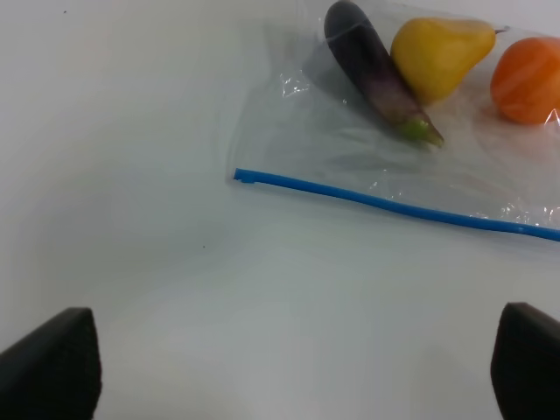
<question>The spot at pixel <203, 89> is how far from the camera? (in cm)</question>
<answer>55.2 centimeters</answer>
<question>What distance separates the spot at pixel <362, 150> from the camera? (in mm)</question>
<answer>511 millimeters</answer>
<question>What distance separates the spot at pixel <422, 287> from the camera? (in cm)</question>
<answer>43.1 centimeters</answer>
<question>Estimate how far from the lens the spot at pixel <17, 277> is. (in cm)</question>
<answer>43.2 centimeters</answer>
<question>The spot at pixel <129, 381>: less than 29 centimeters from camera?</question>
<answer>no</answer>
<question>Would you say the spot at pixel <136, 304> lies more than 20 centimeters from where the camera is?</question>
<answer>yes</answer>
